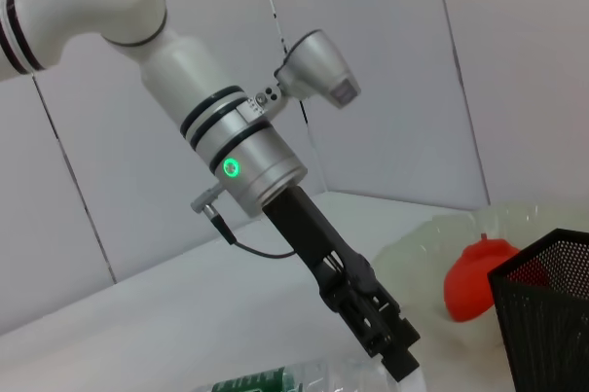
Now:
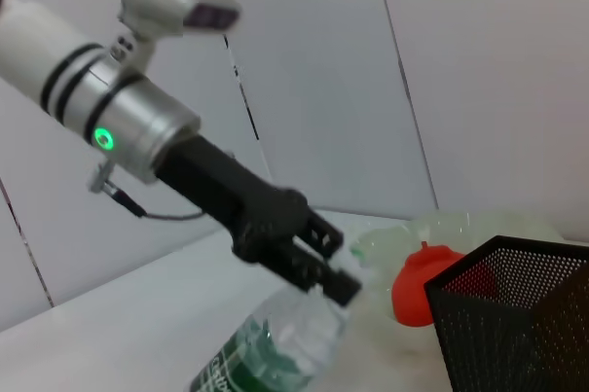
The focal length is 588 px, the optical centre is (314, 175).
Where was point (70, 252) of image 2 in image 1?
[132, 231]
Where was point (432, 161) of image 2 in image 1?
[485, 152]
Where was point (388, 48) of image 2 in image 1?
[444, 39]
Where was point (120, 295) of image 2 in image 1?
[179, 272]
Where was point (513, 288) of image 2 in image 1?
[572, 279]
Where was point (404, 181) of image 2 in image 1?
[455, 170]
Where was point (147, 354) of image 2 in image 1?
[210, 329]
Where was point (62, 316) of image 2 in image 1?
[126, 291]
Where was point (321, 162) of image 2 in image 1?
[371, 150]
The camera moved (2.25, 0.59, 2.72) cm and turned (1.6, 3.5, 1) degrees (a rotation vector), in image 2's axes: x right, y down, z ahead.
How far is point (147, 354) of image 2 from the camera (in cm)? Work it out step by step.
Match in image 1: (210, 329)
Lens distortion: small
Without the rotation = (210, 329) rotated by (-1.6, -3.5, -1) degrees = (174, 351)
Parallax in x = 174 − 147 = 27 px
Pixels from centre = 174 − 314 = -140 px
Depth = (focal length × move right − pixels from centre × move ahead) / parallax = (588 × 2.25 − (-140) × 2.72) / 27 = (1323 − (-380.8)) / 27 = 1703.8 / 27 = 63.1 cm
